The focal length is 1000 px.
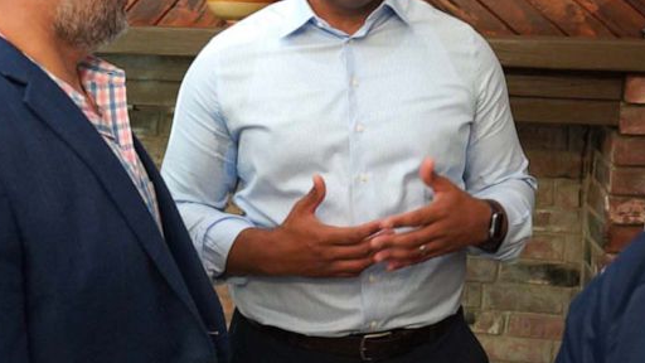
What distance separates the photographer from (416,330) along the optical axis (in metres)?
2.02

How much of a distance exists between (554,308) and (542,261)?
16cm

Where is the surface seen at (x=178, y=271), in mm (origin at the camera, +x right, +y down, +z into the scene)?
(-202, 125, 1412)

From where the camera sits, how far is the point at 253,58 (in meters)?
2.08

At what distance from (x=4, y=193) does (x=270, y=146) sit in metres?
0.88

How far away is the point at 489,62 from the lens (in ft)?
7.04

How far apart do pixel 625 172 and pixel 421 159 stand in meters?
1.03

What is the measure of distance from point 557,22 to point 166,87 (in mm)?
1174

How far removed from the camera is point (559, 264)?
3.15 meters

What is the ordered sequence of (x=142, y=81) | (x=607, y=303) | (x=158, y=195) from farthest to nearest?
(x=142, y=81) > (x=158, y=195) > (x=607, y=303)

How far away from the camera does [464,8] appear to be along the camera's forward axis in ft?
9.79

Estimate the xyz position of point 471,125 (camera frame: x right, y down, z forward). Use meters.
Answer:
(0.32, -0.12, 2.13)

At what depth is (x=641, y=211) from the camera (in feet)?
9.20

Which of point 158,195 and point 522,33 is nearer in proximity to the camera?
point 158,195

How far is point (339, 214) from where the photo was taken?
2.02 m

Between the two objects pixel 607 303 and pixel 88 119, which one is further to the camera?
pixel 88 119

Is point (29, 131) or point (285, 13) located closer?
point (29, 131)

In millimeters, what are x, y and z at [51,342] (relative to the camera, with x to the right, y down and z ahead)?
(-337, 199, 1260)

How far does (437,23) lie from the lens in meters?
2.16

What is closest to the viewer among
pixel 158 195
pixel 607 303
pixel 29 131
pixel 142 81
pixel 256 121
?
pixel 607 303

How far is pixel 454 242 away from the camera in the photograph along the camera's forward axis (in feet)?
6.43

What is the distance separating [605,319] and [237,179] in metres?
1.30

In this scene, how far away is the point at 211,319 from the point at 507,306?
1818 mm
